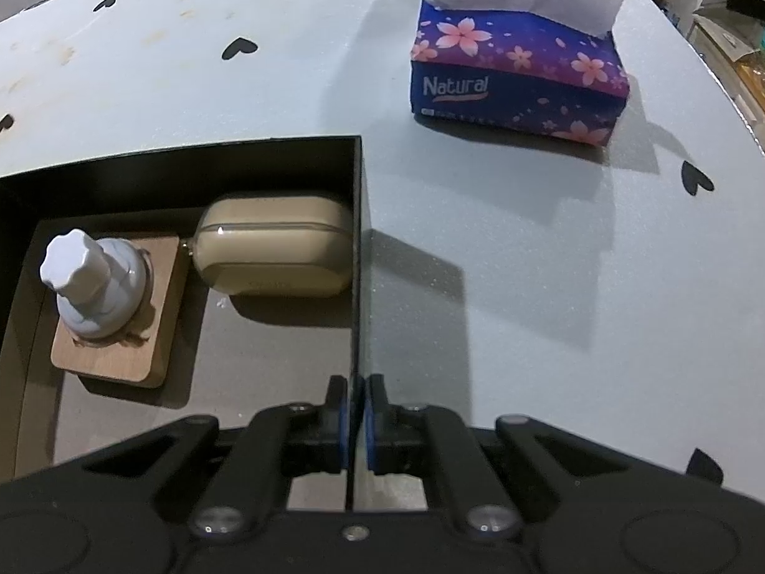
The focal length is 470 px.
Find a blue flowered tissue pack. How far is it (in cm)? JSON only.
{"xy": [517, 83], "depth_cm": 20.5}
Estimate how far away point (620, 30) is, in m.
0.280
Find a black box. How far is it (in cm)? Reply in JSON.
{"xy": [164, 157], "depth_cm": 16.9}
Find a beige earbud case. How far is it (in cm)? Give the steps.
Position in the image: (275, 250)
Opposite edges: (272, 196), (272, 296)
Size in the image = 296 - 196 = 100 px
Real size: about 4.1 cm
Depth = focal length * real size / size in the image = 470 * 4.1 / 100 = 19.3 cm
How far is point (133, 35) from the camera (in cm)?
32.4
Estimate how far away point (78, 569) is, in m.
0.040
